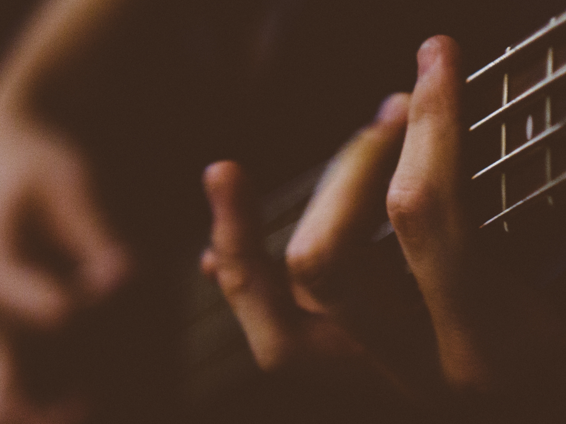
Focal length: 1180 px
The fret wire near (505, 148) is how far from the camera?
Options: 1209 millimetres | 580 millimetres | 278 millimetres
278 millimetres
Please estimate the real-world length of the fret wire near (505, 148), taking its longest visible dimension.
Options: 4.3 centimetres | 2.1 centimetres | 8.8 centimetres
4.3 centimetres
